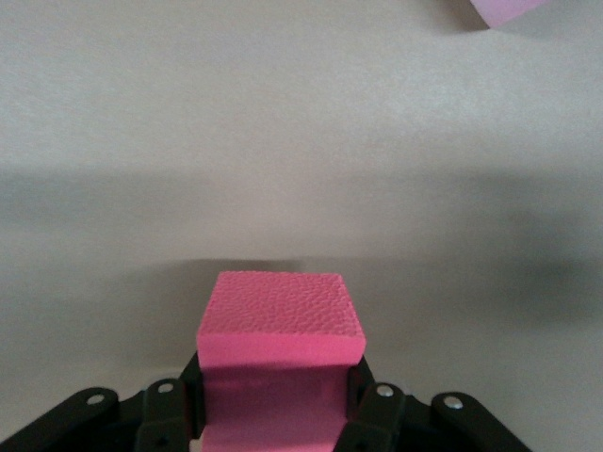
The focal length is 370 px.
- est. distance the surface at x=248, y=211 to the surface at x=480, y=307: 172 mm
- direct distance the surface at x=498, y=235–the surface at x=365, y=186: 99 mm
- the surface at x=365, y=186 depth value: 223 mm
- 3D distance between the surface at x=381, y=74 and the surface at x=228, y=153: 99 mm
